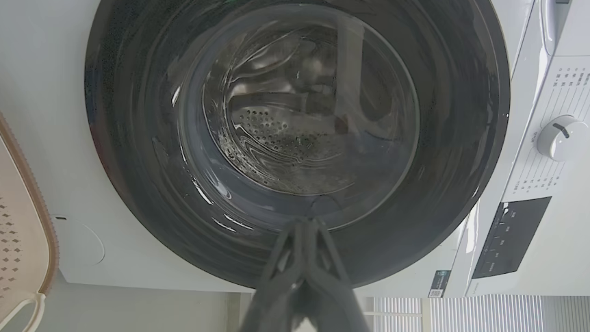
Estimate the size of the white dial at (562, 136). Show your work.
True span ≈ 5.8 cm
Edge pixels: (551, 158), (574, 117)
Span in the image = sqrt((574 - 551)^2 + (158 - 117)^2) = 47 px
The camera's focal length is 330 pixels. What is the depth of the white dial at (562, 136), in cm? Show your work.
Depth = focal length * true span / span in the image = 330 * 5.8 / 47 = 40.7 cm
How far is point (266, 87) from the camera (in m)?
0.454
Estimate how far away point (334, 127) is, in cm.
47.0
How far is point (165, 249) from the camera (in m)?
0.548
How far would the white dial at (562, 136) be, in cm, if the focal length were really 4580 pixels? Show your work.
Depth = focal length * true span / span in the image = 4580 * 5.8 / 47 = 565.2 cm
